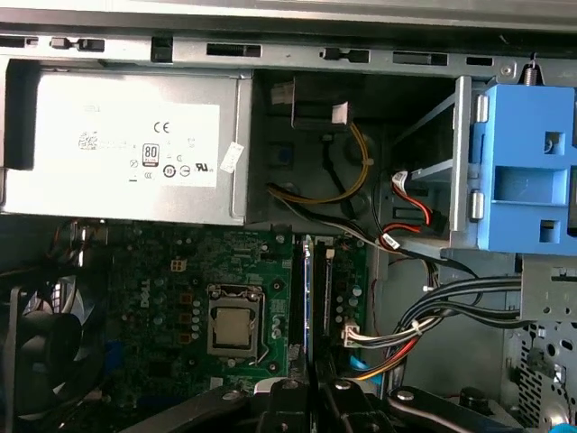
1. Would you mind estimating how wide the square silver processor chip at (233, 331) is? Reply in plain English.
Approximately 0.032 metres.
2. Range to the square silver processor chip at (233, 331)? Reply in plain English.
That's 0.323 metres.
